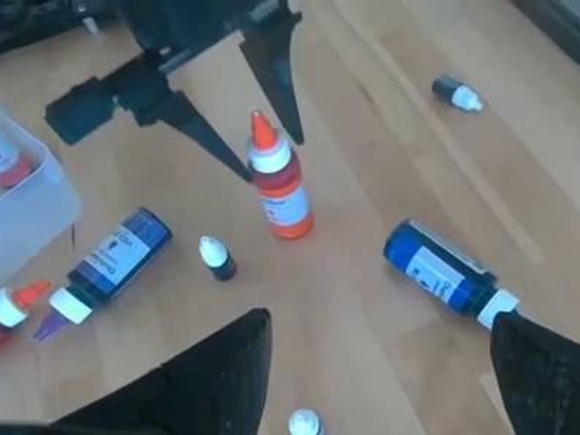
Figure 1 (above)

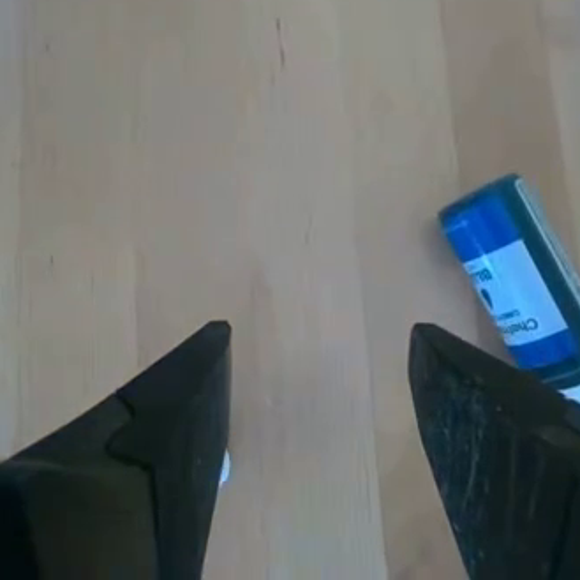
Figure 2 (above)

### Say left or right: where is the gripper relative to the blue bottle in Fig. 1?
Right.

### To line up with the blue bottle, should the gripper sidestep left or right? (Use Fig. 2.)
Right.

